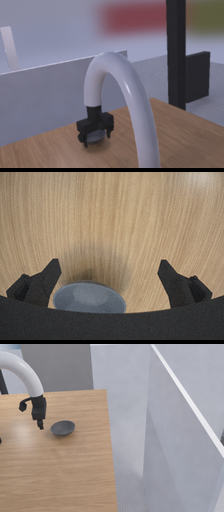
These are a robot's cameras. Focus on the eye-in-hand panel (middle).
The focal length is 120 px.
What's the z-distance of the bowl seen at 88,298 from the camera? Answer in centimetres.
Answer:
20.1 centimetres
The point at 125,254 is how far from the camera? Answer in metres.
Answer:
0.164 metres
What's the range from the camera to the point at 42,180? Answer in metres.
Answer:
0.105 metres
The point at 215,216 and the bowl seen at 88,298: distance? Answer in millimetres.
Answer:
273 millimetres
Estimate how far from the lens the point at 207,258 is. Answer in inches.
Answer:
7.0 inches
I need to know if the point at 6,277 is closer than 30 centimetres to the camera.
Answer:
Yes
